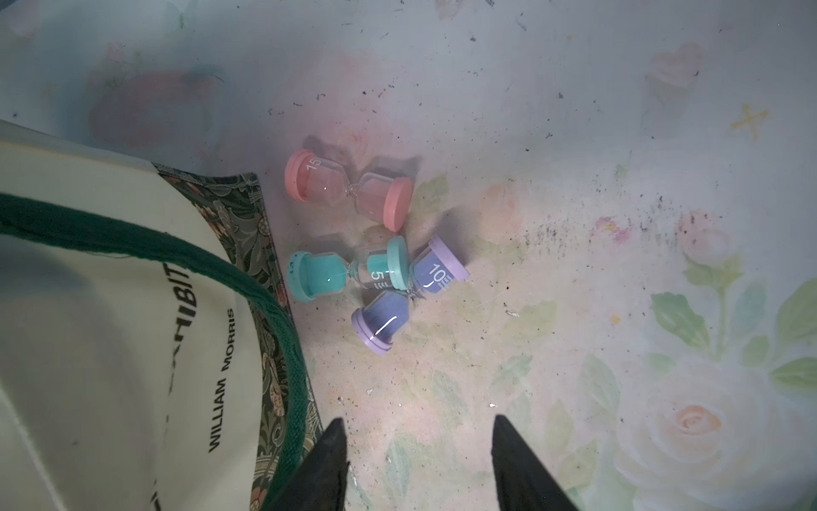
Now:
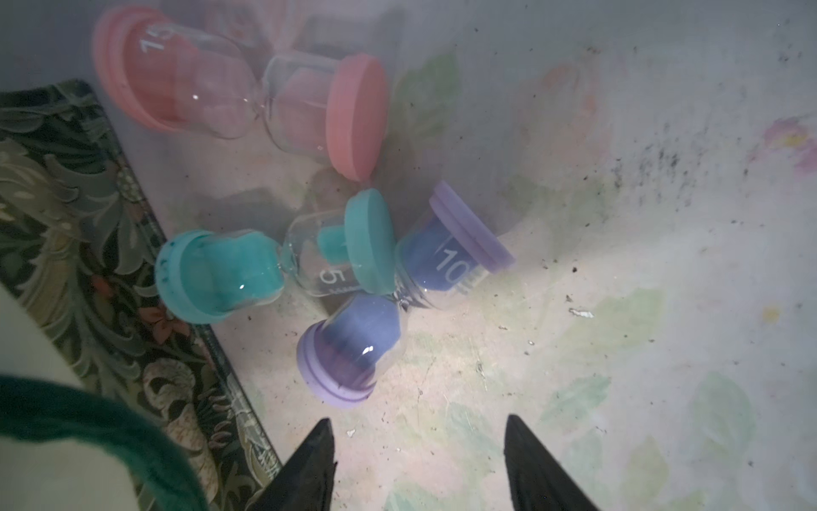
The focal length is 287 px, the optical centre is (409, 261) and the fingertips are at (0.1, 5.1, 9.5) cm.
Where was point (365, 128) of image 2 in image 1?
[401, 207]
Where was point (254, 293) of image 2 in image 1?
[332, 286]
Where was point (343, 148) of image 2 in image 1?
[390, 216]
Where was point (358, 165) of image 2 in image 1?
[396, 224]
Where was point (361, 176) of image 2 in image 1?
[396, 230]
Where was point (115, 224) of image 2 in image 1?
[251, 247]
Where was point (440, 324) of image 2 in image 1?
[431, 317]
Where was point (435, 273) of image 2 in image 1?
[430, 278]
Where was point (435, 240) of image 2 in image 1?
[432, 264]
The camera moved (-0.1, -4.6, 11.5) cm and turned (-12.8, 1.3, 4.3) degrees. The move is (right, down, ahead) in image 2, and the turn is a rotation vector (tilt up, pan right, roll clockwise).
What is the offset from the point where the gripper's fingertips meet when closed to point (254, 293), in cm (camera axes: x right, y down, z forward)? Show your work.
Same point in image 1: (332, 286)
Lens distortion: small
Without the rotation = (332, 286) rotated by (12.8, -1.3, -4.3) degrees = (324, 228)
Parallax in x = 324 - 254 = 70 px
Pixels from centre = 324 - 409 = -85 px
Depth = (focal length · move right - pixels from centre · move ahead) / parallax = (287 · (-0.1) - (-85) · 11.5) / 70 = (-28.7 - (-977.5)) / 70 = 948.8 / 70 = 13.6 cm
Right of the camera = (x - centre x) · depth / focal length = (254 - 409) · 13.6 / 287 = -7.3 cm
Down from the camera = (y - centre y) · depth / focal length = (293 - 261) · 13.6 / 287 = 1.5 cm
From the fingertips = (right, down, depth) - fingertips = (-7.3, 1.5, 13.6) - (0.1, 5.1, 9.5) = (-7.4, -3.6, 4.1) cm
Between the fingers? no
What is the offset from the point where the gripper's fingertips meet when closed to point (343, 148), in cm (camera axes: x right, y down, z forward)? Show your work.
Same point in image 1: (390, 216)
Lens distortion: small
Without the rotation = (390, 216) rotated by (12.8, -1.3, -4.3) degrees = (376, 149)
Parallax in x = 376 - 343 = 33 px
Pixels from centre = 376 - 409 = -33 px
Depth = (focal length · move right - pixels from centre · move ahead) / parallax = (287 · (-0.1) - (-33) · 11.5) / 33 = (-28.7 - (-379.5)) / 33 = 350.8 / 33 = 10.6 cm
Right of the camera ≈ -2.5 cm
Down from the camera ≈ -3.9 cm
From the fingertips = (right, down, depth) - fingertips = (-2.5, -3.9, 10.6) - (0.1, 5.1, 9.5) = (-2.6, -9.0, 1.1) cm
Between the fingers? no
